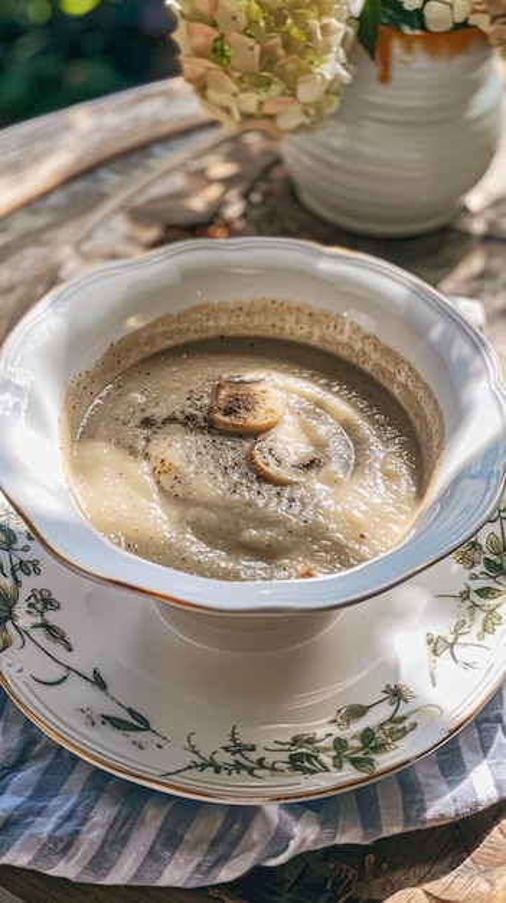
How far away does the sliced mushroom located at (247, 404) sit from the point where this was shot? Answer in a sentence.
From the viewpoint of this photo, the sliced mushroom located at (247, 404) is 586 millimetres away.
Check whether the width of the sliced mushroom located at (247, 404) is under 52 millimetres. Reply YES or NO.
YES
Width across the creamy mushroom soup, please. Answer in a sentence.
The creamy mushroom soup has a width of 118 millimetres.
